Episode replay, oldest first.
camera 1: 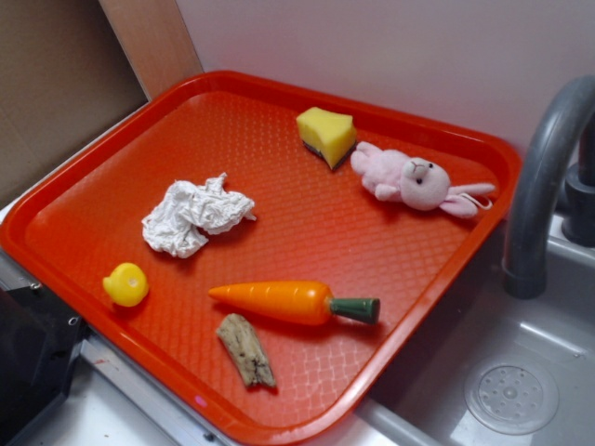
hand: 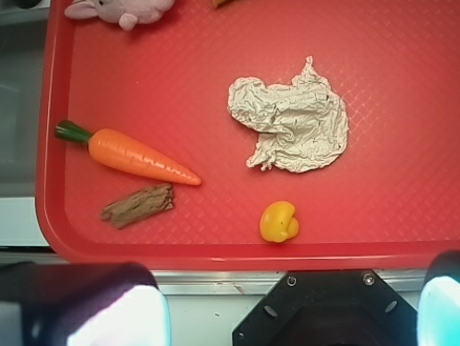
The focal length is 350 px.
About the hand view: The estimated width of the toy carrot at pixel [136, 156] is 1 inch.
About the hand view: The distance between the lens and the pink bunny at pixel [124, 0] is 11 inches.
